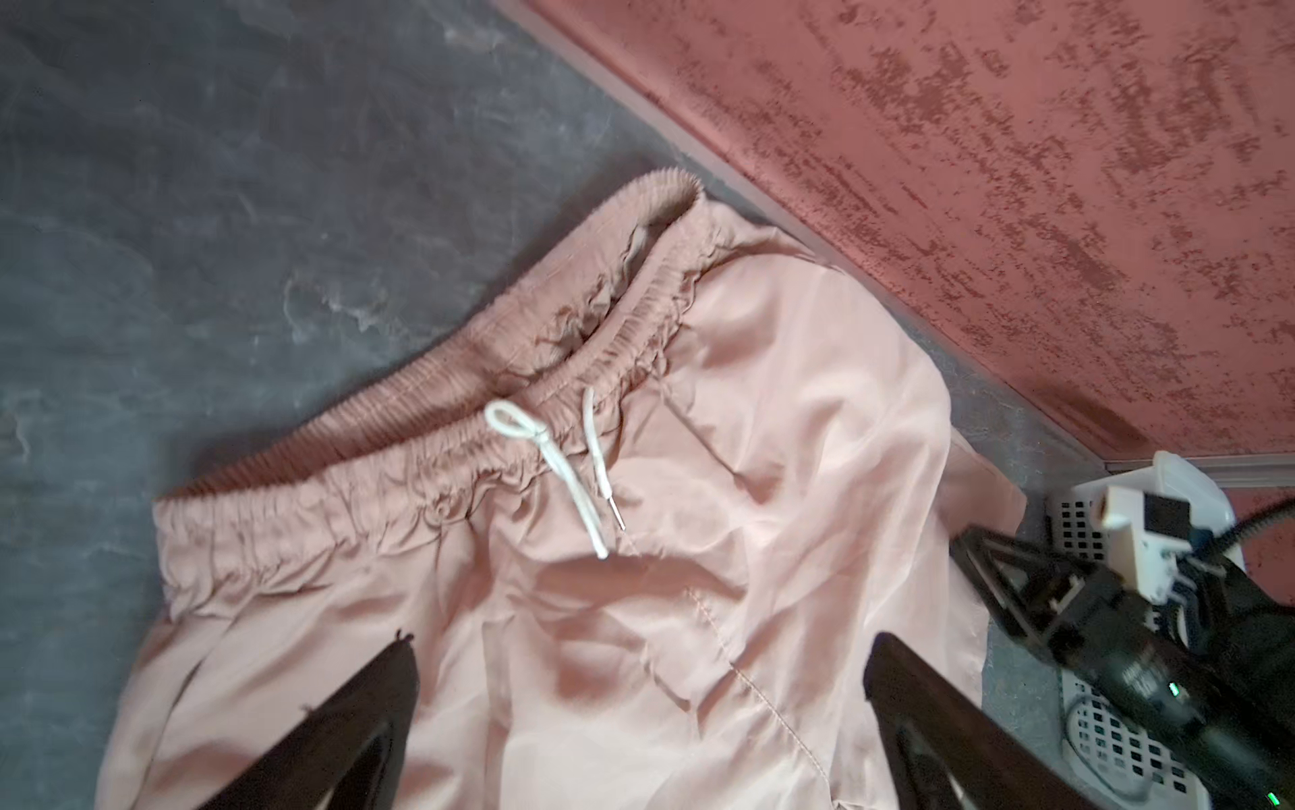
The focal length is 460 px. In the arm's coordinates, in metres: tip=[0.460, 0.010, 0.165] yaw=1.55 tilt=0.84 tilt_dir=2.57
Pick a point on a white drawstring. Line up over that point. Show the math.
White drawstring: at (510, 420)
Going straight down, the gripper lands at: (490, 583)
Gap right in the picture ≈ 0.003 m
Gap up in the picture ≈ 0.068 m
Picture right, in the arm's axes = (cos(yaw), sin(yaw)) = (cos(1.55), sin(1.55)) = (0.021, 1.000)
Picture up, in the arm's axes = (-sin(yaw), cos(yaw)) = (-1.000, 0.021)
Move = gap right × picture right + gap up × picture up = 0.003 × (0.021, 1.000) + 0.068 × (-1.000, 0.021) = (-0.068, 0.004) m
New position = tip + move = (0.460, 0.010) + (-0.068, 0.004) = (0.392, 0.014) m
Length of the move = √((-0.068)² + 0.004²) = 0.068 m
Lined up before moving (within 0.02 m)? 0.068 ≥ 0.02, so no
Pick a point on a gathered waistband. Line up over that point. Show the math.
Gathered waistband: at (393, 453)
Going straight down, the gripper lands at: (490, 583)
Gap right in the picture ≈ -0.043 m
Gap up in the picture ≈ 0.052 m
Picture right, in the arm's axes = (cos(yaw), sin(yaw)) = (cos(1.55), sin(1.55)) = (0.021, 1.000)
Picture up, in the arm's axes = (-sin(yaw), cos(yaw)) = (-1.000, 0.021)
Move = gap right × picture right + gap up × picture up = -0.043 × (0.021, 1.000) + 0.052 × (-1.000, 0.021) = (-0.053, -0.042) m
New position = tip + move = (0.460, 0.010) + (-0.053, -0.042) = (0.407, -0.032) m
Length of the move = √((-0.053)² + (-0.042)²) = 0.068 m
Lined up before moving (within 0.02 m)? 0.068 ≥ 0.02, so no
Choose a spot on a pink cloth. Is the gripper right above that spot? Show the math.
Pink cloth: at (654, 676)
Going straight down, the gripper lands at: (490, 583)
Gap right in the picture ≈ 0.084 m
Gap up in the picture ≈ -0.048 m
Picture right, in the arm's axes = (cos(yaw), sin(yaw)) = (cos(1.55), sin(1.55)) = (0.021, 1.000)
Picture up, in the arm's axes = (-sin(yaw), cos(yaw)) = (-1.000, 0.021)
Move = gap right × picture right + gap up × picture up = 0.084 × (0.021, 1.000) + (-0.048) × (-1.000, 0.021) = (0.050, 0.083) m
New position = tip + move = (0.460, 0.010) + (0.050, 0.083) = (0.510, 0.093) m
Length of the move = √(0.050² + 0.083²) = 0.097 m
Lined up (within 0.02 m)? 0.097 ≥ 0.02, so no
